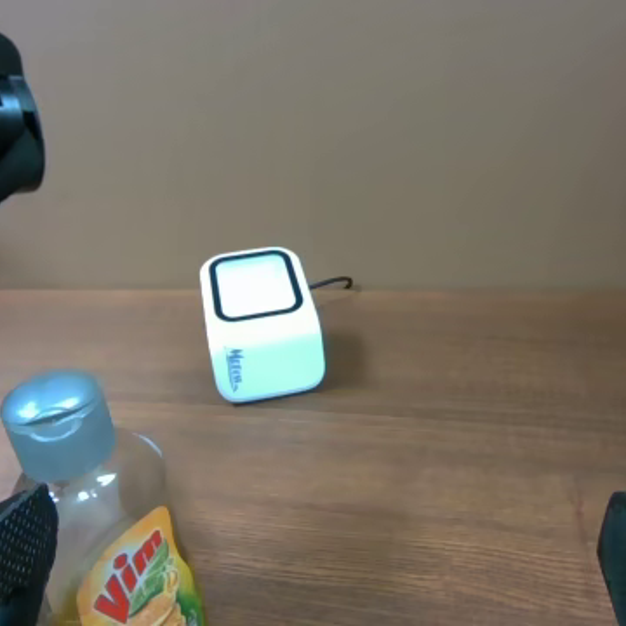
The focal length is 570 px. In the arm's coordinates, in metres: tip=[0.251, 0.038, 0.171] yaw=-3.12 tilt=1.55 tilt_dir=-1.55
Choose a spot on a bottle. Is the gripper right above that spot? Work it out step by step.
Bottle: pixel (119, 579)
Where the gripper would land: below the image
Gap right in the image ≈ -0.077 m
Gap up in the image ≈ 0.060 m
Image right, in the arm's axes = (cos(yaw), sin(yaw)) = (cos(-3.12), sin(-3.12)) = (-1.000, -0.022)
Image up, in the arm's axes = (-sin(yaw), cos(yaw)) = (0.022, -1.000)
Move = gap right · image right + gap up · image up = -0.077 · (-1.000, -0.022) + 0.060 · (0.022, -1.000) = (0.078, -0.058) m
New position = tip + move = (0.251, 0.038) + (0.078, -0.058) = (0.329, -0.020) m
Distance to move = √(0.078² + (-0.058)²) = 0.097 m
Lined up (within 0.02 m)? 0.097 ≥ 0.02, so no
